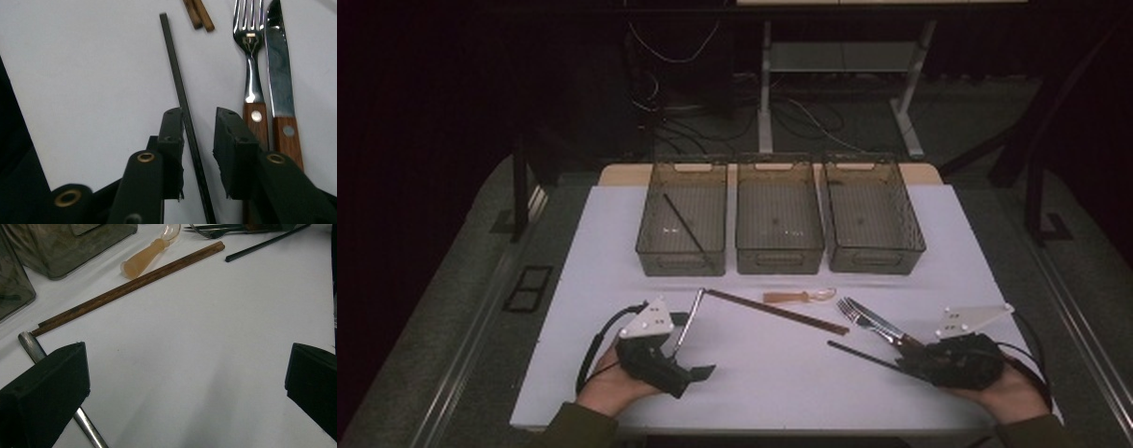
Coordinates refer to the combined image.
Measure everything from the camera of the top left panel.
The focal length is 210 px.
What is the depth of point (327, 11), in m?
0.159
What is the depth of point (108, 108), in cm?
14.6
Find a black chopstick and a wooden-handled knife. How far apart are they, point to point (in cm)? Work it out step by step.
Black chopstick: at (174, 65), depth ≈ 15.2 cm
Wooden-handled knife: at (279, 65), depth ≈ 13.9 cm
Offset in the image plane ≈ 7.0 cm
Depth offset = 15.2 − 13.9 = 1.3 cm
Distance = √(offset in the image plane² + depth offset²) = √(7.0² + 1.3²) = 7.1 cm
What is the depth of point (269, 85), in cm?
13.6
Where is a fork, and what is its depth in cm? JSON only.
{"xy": [249, 51], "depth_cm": 14.9}
